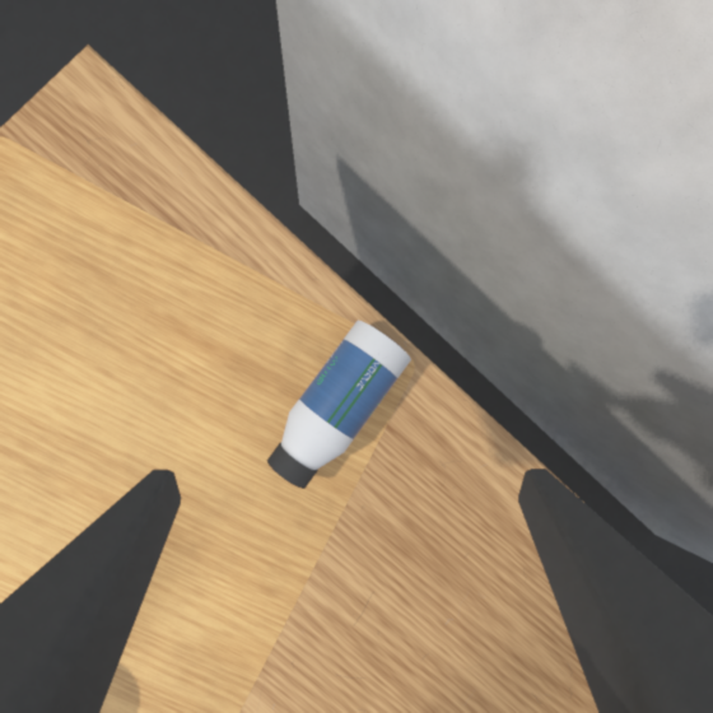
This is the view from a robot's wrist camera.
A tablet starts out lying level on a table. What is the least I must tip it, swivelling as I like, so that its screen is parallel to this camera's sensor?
5 degrees
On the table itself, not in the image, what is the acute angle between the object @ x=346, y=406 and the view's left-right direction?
54 degrees
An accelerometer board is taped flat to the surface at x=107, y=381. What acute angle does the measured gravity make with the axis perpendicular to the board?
0 degrees
